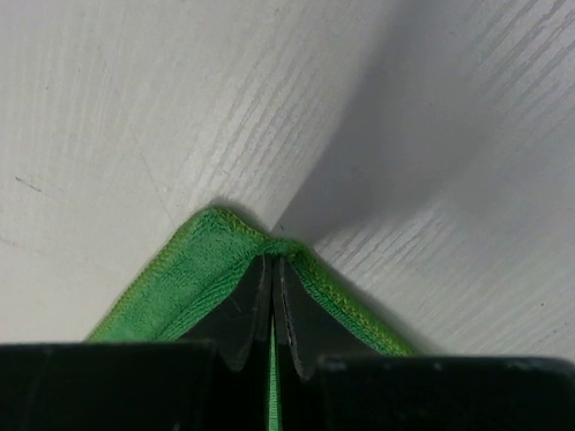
(1) How much distance separates the camera from the spot at (x=527, y=5)? Answer in cm.
Solution: 9.5 cm
(2) Which is the closer of the two, the spot at (x=400, y=57) or the spot at (x=16, y=349)?
Solution: The spot at (x=16, y=349)
(3) distance from camera to the spot at (x=290, y=350)? Answer in cm.
Solution: 7.5 cm
(4) The spot at (x=84, y=6) — depth? Answer in cm.
Solution: 12.0 cm
(5) In this image, is the spot at (x=532, y=104) over 5.1 cm away from the camera?
Solution: Yes
